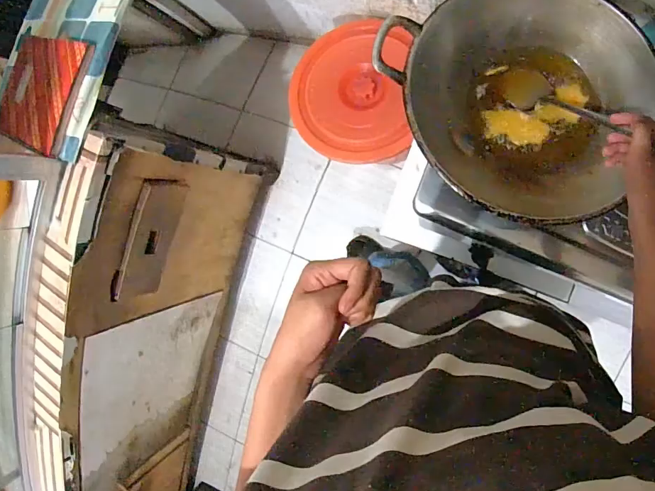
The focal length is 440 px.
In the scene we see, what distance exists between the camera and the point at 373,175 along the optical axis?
1.373m

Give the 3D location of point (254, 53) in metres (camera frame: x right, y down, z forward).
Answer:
(-0.298, -0.692, 1.465)

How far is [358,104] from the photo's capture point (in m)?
1.036

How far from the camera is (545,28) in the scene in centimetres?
54.8

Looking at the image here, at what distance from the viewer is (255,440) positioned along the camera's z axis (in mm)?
359

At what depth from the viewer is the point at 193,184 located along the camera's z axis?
0.983 meters

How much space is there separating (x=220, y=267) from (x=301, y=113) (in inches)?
19.63

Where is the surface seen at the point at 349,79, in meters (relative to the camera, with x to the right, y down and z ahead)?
(0.034, -0.406, 1.015)

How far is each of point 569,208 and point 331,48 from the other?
2.297 ft

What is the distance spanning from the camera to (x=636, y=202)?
0.336 metres

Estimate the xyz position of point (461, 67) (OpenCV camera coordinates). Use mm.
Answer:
(185, -275, 602)

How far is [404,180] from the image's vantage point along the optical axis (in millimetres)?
849

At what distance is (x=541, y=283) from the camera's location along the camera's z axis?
0.751 m

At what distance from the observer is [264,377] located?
0.361 metres

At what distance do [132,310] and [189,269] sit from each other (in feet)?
0.714
